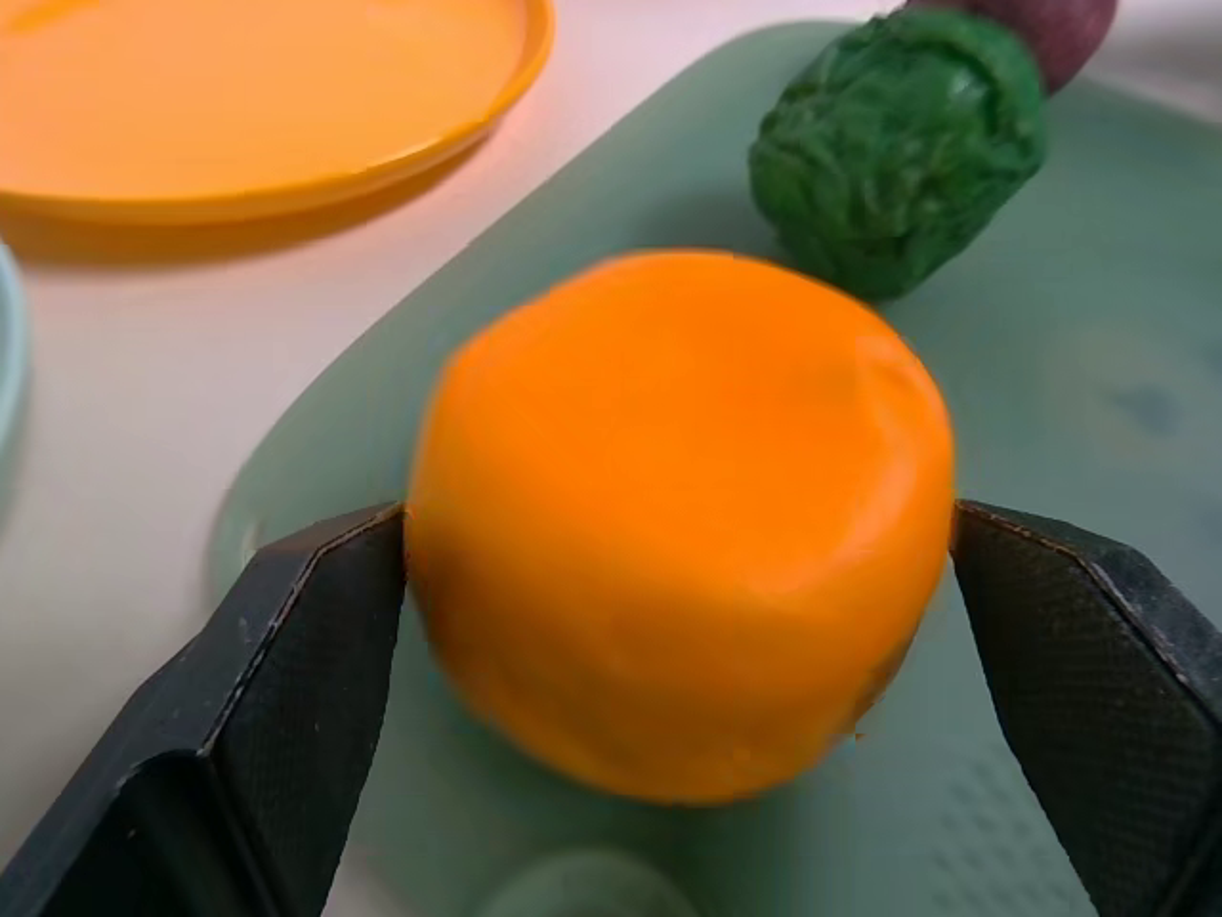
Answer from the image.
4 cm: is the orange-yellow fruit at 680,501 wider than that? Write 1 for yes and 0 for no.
1
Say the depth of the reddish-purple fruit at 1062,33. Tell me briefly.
20.2 cm or so.
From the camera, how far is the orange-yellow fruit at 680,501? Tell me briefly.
Somewhere near 7.4 cm.
